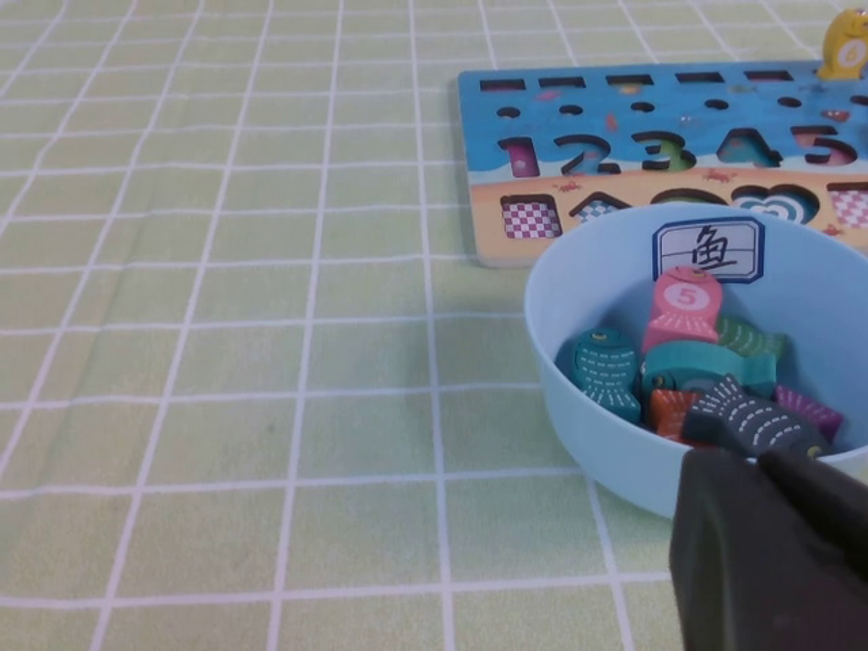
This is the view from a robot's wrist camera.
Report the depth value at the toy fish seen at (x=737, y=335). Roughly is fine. The depth is 29cm.
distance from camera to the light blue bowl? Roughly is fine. Depth: 28cm.
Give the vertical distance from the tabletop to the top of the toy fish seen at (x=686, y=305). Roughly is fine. It reaches 3cm.
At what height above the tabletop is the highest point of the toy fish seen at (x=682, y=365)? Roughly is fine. It reaches 3cm.
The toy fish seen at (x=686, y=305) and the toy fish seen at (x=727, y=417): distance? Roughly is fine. 5cm
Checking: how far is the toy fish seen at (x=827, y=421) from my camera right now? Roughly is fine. The toy fish seen at (x=827, y=421) sits about 26cm away.
